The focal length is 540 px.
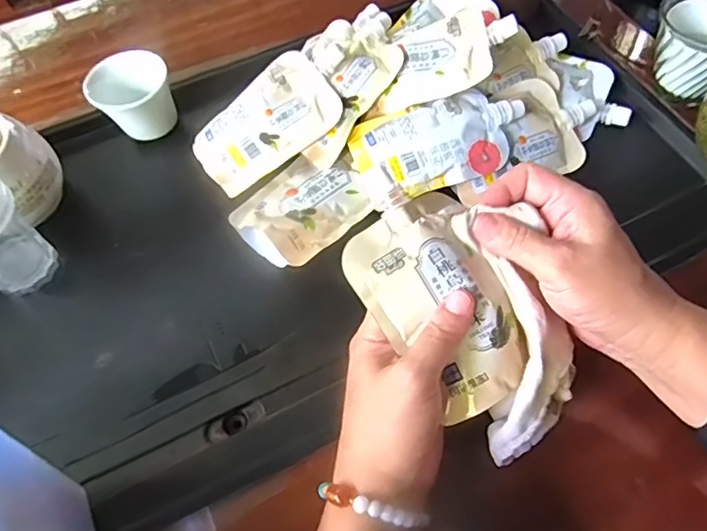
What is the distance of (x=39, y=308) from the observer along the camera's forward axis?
0.463 m

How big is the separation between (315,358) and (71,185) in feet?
0.955

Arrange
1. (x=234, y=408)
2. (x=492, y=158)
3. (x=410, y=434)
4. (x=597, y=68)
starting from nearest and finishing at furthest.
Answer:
(x=410, y=434) → (x=234, y=408) → (x=492, y=158) → (x=597, y=68)

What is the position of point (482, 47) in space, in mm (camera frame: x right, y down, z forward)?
(110, -185, 447)

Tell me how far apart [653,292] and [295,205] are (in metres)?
0.274

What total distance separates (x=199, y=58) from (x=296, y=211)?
0.236 meters

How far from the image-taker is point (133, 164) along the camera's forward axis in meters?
0.528

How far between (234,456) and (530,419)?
8.27 inches

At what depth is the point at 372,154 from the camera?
441 millimetres

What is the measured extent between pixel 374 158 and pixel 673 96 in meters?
0.281

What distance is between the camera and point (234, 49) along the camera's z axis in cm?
57.2

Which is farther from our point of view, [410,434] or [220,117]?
[220,117]

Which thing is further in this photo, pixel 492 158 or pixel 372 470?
pixel 492 158

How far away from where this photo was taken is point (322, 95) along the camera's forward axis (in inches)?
18.28

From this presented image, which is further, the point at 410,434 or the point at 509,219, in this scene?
the point at 509,219

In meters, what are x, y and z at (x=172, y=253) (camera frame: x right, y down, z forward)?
(-0.152, -0.010, 0.470)

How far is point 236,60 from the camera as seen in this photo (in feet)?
1.859

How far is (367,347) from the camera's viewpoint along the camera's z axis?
309 mm

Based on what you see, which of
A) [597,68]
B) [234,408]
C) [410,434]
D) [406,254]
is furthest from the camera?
[597,68]

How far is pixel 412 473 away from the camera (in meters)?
0.279

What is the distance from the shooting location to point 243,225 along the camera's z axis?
43.9 centimetres

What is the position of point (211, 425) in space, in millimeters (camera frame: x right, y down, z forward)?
(-100, 114, 393)
